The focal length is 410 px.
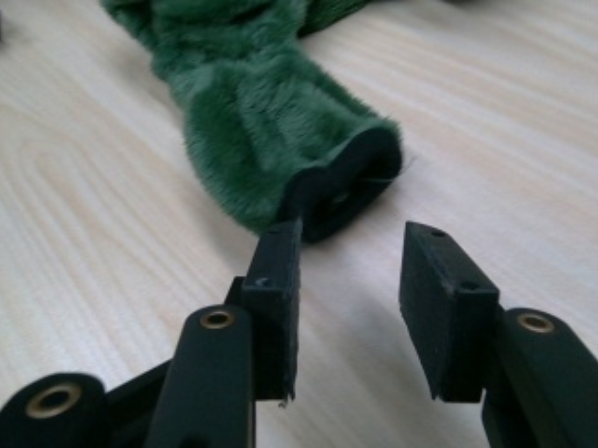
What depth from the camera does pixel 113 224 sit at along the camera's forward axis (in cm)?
15.7

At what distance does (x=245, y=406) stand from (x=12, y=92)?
228 millimetres

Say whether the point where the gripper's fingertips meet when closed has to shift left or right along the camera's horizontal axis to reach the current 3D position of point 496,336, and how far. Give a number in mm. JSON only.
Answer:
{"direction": "right", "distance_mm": 21}

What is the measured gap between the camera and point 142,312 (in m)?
0.137

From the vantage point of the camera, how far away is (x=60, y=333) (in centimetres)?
13.9

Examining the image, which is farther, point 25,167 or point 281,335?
point 25,167

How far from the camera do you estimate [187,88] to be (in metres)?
0.155

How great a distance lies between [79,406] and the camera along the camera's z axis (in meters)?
0.052

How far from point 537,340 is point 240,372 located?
0.146 feet

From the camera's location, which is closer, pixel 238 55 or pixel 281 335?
pixel 281 335

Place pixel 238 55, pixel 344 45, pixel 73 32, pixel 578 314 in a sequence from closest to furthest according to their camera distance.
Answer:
pixel 578 314 → pixel 238 55 → pixel 344 45 → pixel 73 32

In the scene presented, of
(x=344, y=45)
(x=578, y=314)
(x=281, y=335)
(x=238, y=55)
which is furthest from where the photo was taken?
(x=344, y=45)

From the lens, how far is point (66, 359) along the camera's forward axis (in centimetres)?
13.4

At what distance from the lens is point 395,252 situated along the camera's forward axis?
13.4 centimetres

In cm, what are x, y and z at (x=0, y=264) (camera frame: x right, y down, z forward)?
(-11.3, 1.5, 15.7)

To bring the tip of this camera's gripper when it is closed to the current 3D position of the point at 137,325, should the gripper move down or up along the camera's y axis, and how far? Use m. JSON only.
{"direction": "down", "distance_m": 0.027}

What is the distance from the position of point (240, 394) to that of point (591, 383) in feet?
0.151

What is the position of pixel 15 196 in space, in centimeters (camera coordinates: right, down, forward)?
(-11.8, -1.1, 17.3)

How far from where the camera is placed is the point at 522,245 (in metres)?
0.128

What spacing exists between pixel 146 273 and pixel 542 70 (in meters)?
0.175

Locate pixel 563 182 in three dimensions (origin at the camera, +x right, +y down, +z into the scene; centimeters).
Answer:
(9.2, -1.5, 13.7)

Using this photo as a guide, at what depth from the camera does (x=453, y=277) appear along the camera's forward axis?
0.070m

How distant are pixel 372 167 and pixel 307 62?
54mm

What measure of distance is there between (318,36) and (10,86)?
0.522 feet

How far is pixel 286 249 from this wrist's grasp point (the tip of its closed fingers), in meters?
0.034

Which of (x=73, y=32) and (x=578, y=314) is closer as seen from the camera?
(x=578, y=314)

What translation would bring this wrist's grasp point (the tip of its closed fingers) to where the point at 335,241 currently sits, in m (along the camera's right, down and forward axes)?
(0.000, 0.000, 0.028)
